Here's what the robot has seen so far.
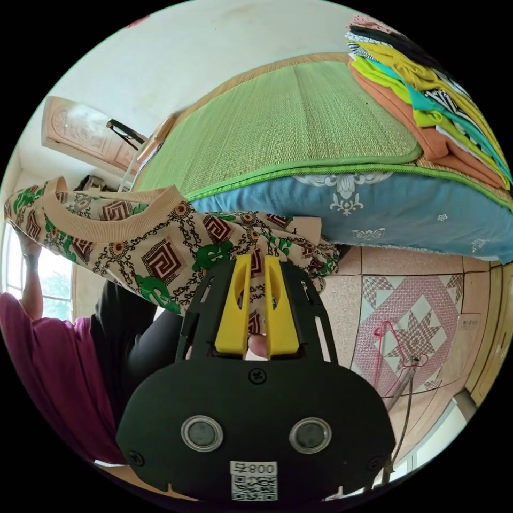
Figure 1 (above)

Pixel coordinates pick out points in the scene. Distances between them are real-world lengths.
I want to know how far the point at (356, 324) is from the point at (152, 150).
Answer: 1756mm
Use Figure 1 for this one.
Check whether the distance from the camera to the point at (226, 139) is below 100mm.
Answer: nope
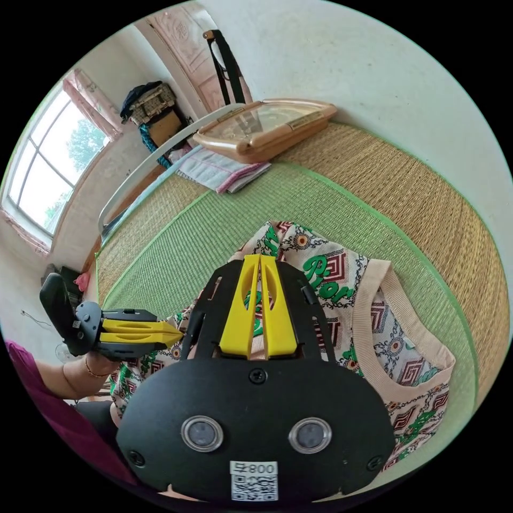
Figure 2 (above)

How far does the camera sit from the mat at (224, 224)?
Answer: 282mm
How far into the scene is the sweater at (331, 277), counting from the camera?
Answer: 177mm
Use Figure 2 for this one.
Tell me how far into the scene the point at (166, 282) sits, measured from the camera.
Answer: 280mm
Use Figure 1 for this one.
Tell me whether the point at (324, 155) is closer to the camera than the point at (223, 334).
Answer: nope
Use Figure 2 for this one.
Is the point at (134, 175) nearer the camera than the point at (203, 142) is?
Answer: nope
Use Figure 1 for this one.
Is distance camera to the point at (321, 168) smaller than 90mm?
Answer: nope
